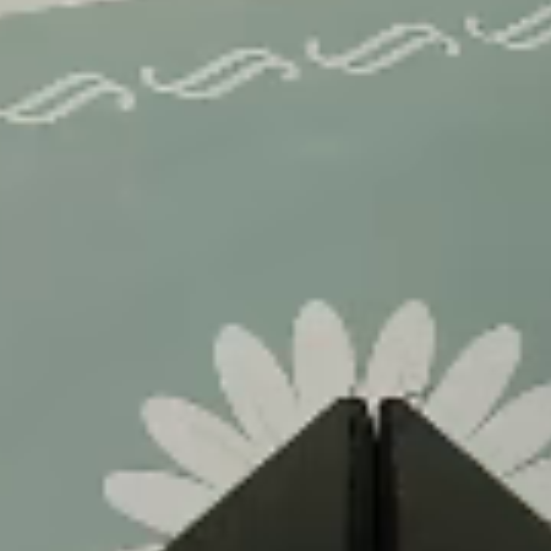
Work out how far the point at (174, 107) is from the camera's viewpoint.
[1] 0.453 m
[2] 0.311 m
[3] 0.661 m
2

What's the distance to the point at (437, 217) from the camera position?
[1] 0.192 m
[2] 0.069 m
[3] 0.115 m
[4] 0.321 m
4

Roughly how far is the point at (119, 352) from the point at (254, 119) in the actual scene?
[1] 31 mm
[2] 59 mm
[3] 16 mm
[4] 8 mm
2

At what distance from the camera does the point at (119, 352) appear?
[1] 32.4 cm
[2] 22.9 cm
1

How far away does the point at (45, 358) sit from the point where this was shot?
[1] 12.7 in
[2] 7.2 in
1

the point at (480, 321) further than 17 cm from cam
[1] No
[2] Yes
2

